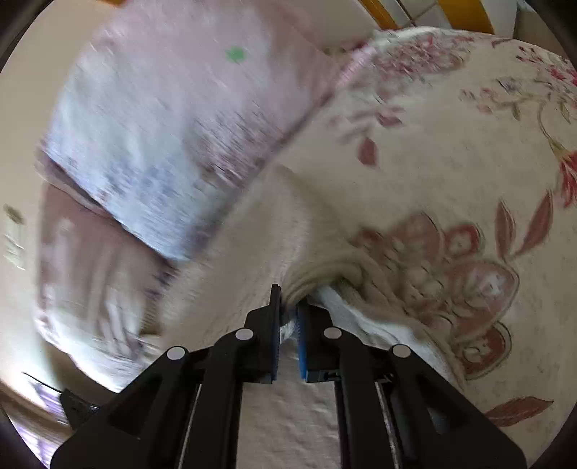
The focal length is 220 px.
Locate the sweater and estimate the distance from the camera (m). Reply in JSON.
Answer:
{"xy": [259, 252], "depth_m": 0.199}

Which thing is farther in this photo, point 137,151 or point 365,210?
point 137,151

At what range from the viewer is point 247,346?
0.244ft

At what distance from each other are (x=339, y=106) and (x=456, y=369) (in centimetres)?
28.4

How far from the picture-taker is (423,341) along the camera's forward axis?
0.078 meters

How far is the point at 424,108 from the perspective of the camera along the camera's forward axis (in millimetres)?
146

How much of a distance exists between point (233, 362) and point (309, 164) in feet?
0.663

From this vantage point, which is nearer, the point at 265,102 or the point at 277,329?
the point at 277,329

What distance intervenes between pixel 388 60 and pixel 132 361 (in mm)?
738

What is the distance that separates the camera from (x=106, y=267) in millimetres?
283

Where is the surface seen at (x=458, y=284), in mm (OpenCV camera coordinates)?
(87, 26, 87)

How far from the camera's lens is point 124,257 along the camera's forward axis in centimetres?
30.0

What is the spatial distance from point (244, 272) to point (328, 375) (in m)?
0.149

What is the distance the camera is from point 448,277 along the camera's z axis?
9.2 cm

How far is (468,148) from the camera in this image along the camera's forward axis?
106 millimetres

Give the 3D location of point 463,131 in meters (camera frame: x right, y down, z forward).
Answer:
(0.129, -0.076, 0.111)

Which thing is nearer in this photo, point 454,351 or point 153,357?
point 454,351

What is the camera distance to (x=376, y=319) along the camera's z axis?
0.315 feet
